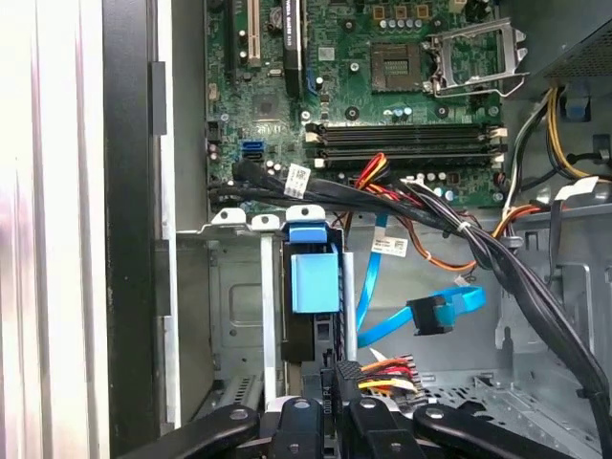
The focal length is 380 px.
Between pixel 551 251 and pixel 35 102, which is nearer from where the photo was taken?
pixel 551 251

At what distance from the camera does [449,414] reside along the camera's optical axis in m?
0.106

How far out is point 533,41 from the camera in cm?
28.1

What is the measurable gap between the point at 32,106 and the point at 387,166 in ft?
1.025

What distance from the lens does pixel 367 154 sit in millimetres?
304

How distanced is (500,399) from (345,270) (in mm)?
197

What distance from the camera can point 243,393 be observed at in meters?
0.282

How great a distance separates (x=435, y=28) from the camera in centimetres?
31.6

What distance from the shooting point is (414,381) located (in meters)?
0.189

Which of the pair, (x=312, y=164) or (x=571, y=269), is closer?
(x=571, y=269)

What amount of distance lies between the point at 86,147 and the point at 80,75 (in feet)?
0.215

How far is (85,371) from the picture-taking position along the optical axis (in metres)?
0.325

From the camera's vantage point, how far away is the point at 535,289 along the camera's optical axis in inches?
8.68

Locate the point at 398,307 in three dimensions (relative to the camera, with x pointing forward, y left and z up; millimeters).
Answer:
(326, -81, -63)

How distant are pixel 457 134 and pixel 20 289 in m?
0.393

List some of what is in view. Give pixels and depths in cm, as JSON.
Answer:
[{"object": "green board", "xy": [382, 96], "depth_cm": 31.5}]

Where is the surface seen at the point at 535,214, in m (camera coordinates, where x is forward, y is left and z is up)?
(0.269, -0.166, 0.014)
